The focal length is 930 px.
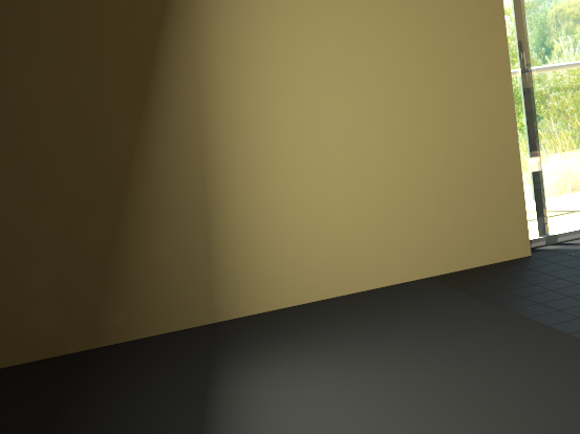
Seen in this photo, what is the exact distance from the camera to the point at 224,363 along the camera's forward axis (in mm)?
3918

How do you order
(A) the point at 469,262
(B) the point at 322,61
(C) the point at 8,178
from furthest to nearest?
(A) the point at 469,262 > (B) the point at 322,61 > (C) the point at 8,178

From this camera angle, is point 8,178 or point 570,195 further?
point 570,195

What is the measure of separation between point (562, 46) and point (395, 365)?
2510 millimetres

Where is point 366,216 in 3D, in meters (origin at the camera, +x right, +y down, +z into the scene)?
(0.39, 0.00, 4.77)

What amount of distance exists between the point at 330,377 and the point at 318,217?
132 centimetres

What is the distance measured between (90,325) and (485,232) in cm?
209

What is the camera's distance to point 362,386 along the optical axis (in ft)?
11.1

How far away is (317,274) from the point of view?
15.5ft

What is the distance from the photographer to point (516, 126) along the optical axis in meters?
4.96

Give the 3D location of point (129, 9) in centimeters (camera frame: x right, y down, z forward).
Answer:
(-74, -96, 434)

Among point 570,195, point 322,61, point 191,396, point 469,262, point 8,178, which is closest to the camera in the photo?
point 191,396

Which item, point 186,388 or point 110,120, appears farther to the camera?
point 110,120

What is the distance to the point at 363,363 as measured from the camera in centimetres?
364

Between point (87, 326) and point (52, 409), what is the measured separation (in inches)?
32.2

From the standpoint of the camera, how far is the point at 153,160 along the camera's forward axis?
4.44 metres

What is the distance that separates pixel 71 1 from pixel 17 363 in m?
1.67

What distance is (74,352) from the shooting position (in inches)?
175

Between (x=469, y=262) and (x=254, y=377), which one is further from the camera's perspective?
(x=469, y=262)

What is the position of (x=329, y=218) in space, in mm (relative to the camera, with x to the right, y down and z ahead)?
(203, 7, 4715)

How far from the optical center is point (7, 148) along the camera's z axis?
4255 millimetres

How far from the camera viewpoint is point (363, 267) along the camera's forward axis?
15.7ft

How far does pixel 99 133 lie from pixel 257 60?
0.83 metres
